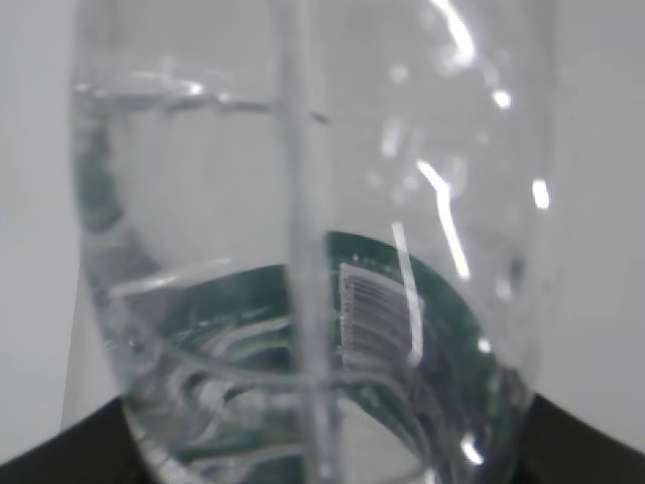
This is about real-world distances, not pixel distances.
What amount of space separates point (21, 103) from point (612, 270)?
0.459 meters

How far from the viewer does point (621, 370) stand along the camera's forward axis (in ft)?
1.068

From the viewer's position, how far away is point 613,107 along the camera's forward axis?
1.149 ft

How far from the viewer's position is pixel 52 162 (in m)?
0.439

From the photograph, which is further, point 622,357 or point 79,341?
point 79,341

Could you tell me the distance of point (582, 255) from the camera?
13.40 inches

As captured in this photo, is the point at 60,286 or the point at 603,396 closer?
the point at 603,396

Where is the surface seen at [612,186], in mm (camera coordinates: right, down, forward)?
(198, -26, 344)

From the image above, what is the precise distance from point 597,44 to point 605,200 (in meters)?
0.113

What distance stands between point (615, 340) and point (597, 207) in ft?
0.293

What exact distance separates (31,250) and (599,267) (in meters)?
0.423

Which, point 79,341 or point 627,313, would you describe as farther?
point 79,341

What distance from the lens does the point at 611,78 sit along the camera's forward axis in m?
0.353

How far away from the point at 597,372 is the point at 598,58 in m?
0.218

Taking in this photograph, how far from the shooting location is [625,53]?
357 mm

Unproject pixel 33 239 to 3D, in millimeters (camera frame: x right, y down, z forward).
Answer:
(-234, 13, 401)

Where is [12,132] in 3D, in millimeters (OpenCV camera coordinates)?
(-241, -70, 385)

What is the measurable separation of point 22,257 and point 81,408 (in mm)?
159

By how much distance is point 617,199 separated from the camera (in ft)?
1.124

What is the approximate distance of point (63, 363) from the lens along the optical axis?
0.432 meters

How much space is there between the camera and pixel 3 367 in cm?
35.4
